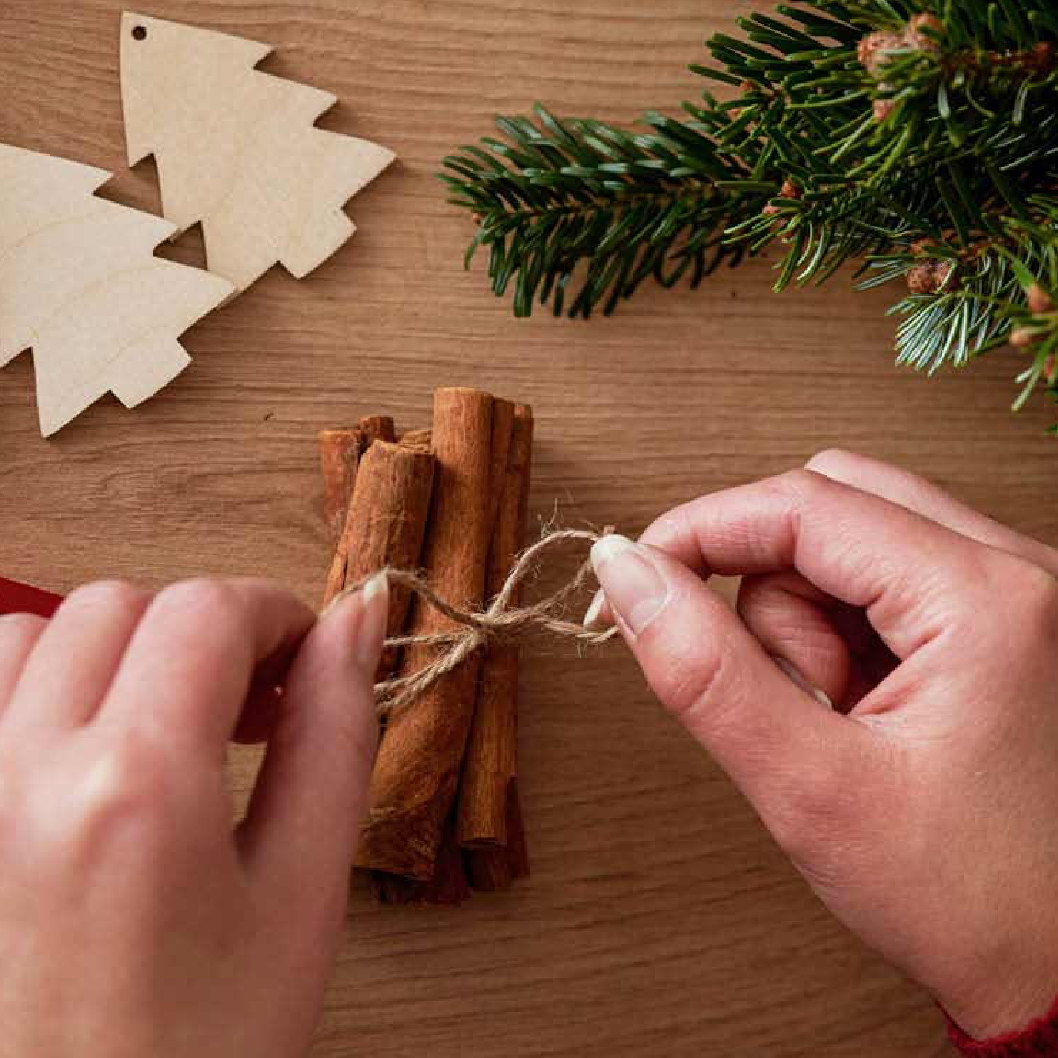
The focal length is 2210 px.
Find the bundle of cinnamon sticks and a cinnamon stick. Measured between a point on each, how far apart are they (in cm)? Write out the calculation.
Bundle of cinnamon sticks: at (476, 703), depth ≈ 35.1 cm
Cinnamon stick: at (456, 697), depth ≈ 34.5 cm
Offset in the image plane ≈ 0.3 cm
Depth offset = 35.1 - 34.5 = 0.6 cm
Straight-line distance = √(offset in the image plane² + depth offset²) = √(0.3² + 0.6²) = 0.7 cm
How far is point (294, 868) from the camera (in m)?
0.284
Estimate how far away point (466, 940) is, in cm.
36.5
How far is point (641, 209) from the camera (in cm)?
35.1
